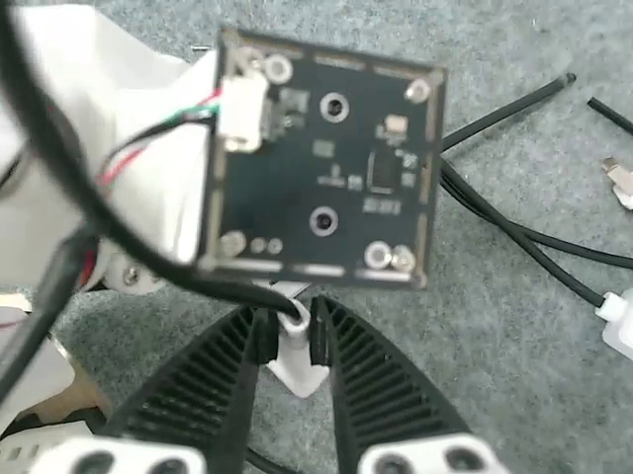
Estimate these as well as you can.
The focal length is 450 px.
Is the surface at (x=477, y=294) located more distant from the camera compared to the surface at (x=371, y=398)? True or false? True.
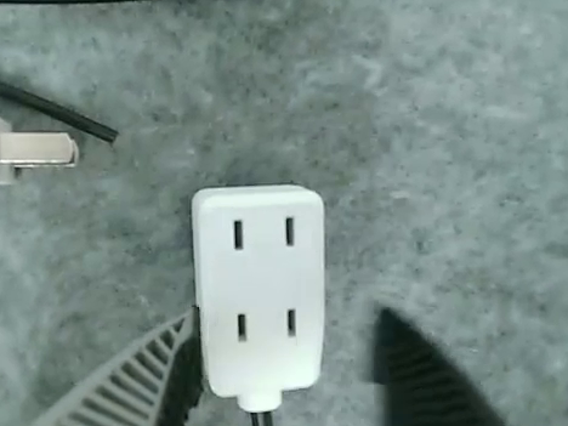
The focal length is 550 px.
Is the surface at (x=51, y=340) located more distant from the camera compared to the surface at (x=119, y=410)? True or false? True.
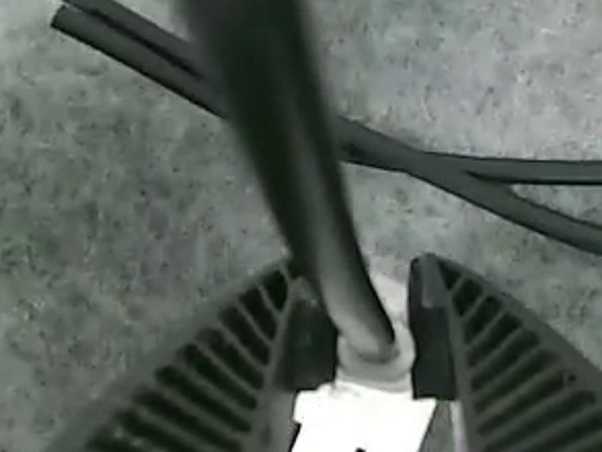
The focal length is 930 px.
Is the surface at (x=54, y=350) located more distant from the camera compared to the surface at (x=101, y=430)? True or false? True.
